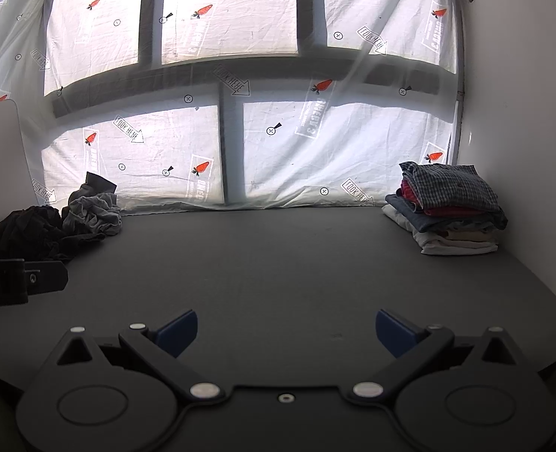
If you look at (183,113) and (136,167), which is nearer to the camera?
(183,113)

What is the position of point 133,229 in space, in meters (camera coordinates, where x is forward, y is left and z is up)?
(0.824, 0.471, -0.006)

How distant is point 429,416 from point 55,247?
0.873m

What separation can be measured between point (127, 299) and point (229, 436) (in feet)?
1.866

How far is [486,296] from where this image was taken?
0.475 meters

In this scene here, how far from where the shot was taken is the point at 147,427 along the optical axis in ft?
0.128

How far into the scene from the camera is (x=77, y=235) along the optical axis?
66.2cm

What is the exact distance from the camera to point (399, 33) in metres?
0.704

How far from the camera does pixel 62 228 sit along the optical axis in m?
0.706

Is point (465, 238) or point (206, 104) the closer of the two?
point (465, 238)

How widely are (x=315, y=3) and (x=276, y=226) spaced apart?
2.437 feet

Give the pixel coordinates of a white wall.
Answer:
(525,132)

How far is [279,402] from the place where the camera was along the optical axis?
50 millimetres

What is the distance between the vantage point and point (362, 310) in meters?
0.475

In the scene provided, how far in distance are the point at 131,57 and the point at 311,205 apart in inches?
32.81

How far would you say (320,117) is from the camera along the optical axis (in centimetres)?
84.5

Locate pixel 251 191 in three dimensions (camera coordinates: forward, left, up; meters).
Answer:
(0.957, 0.090, 0.118)

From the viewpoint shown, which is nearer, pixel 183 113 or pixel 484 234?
pixel 484 234
